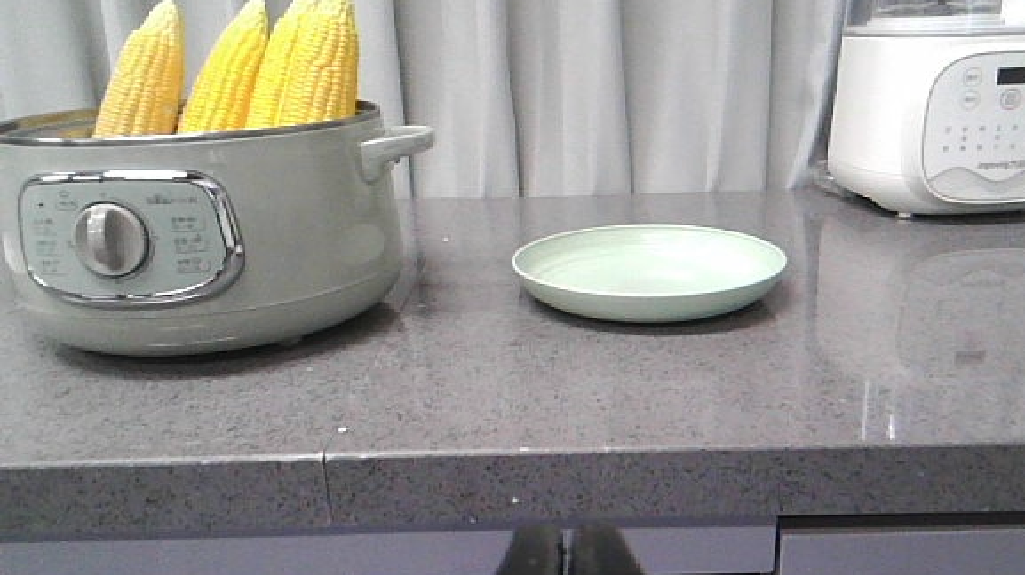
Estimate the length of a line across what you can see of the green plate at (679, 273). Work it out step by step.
Physical size ≈ 19.0 cm
Opposite edges: (517, 273), (780, 273)
Size in pixels = 780 - 517 = 263 px
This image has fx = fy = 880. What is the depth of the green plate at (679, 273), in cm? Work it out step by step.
Distance from the camera = focal length * physical size / size in pixels = 880 * 19.0 / 263 = 63.6 cm
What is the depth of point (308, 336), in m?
0.59
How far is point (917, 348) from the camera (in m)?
0.54
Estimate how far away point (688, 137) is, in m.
1.01
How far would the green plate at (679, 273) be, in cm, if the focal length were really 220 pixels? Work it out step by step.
Distance from the camera = focal length * physical size / size in pixels = 220 * 19.0 / 263 = 15.9 cm
